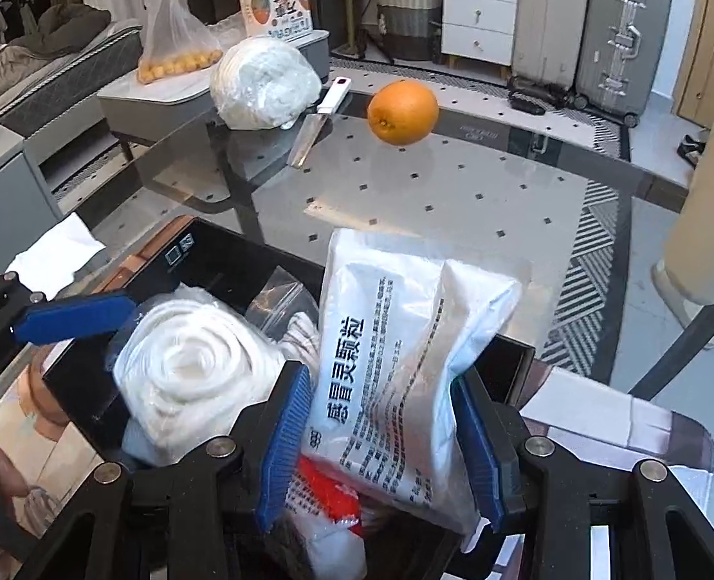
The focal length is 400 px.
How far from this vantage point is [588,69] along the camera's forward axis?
1249mm

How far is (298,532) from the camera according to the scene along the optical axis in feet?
0.352

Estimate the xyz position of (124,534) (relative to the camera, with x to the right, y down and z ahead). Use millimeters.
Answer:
(-44, 46, 54)

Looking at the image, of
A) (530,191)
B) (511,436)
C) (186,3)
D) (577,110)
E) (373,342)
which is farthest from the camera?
(577,110)

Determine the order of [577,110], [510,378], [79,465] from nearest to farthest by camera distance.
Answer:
[510,378], [79,465], [577,110]

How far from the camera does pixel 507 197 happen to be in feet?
1.021

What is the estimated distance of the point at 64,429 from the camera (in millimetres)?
191

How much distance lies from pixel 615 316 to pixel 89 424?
1.022ft

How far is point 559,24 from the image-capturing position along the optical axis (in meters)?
1.187

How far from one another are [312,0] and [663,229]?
200.5cm

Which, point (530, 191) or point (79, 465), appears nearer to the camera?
point (79, 465)

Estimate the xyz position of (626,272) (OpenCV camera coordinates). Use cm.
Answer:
(20.2, -1.1, 24.7)

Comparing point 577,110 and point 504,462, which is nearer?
point 504,462

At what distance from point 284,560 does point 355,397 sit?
7.0cm

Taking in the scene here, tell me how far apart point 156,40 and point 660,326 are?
1.185 metres

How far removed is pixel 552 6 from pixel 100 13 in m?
2.065

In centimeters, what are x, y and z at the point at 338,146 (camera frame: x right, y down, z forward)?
(-1.9, -14.2, 37.4)

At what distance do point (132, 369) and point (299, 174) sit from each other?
9.58 inches

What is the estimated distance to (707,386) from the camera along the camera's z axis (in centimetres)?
19.5

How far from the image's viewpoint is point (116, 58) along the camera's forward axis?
50.84 inches

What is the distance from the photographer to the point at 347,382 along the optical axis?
0.110 metres

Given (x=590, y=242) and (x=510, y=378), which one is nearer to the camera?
(x=510, y=378)

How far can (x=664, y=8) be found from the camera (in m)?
0.845
